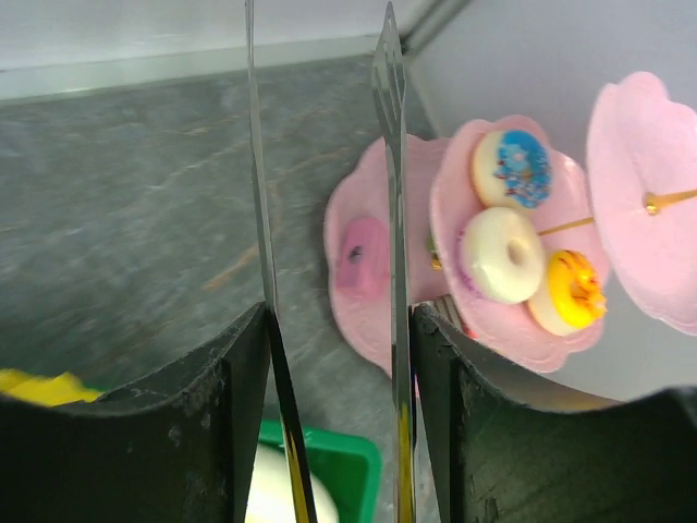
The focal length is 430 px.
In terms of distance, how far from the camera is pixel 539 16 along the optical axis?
39.1 centimetres

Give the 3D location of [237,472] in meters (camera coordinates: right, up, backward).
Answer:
(-0.026, -0.050, -0.102)

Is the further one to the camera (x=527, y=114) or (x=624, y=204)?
(x=527, y=114)

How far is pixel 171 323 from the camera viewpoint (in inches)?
12.39

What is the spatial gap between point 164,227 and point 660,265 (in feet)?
1.103

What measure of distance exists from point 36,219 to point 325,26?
12.21 inches

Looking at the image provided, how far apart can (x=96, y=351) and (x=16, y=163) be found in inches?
5.49

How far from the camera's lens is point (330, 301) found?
37.6 centimetres

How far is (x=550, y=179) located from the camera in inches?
13.14

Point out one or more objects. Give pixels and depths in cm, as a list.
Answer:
- blue-sprinkled donut (512, 166): 30.8 cm
- yellow iced donut (572, 288): 32.3 cm
- pink donut (362, 256): 35.6 cm
- white iced donut (501, 254): 28.7 cm

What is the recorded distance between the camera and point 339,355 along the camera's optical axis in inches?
14.59

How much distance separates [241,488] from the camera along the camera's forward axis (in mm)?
104

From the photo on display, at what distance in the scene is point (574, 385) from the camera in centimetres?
50.0

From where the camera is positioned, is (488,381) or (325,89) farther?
(325,89)

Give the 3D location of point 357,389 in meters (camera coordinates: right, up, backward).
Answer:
(0.010, -0.110, -0.372)

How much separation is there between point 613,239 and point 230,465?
0.226 metres

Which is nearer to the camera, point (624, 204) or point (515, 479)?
point (515, 479)

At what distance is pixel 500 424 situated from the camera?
0.067m
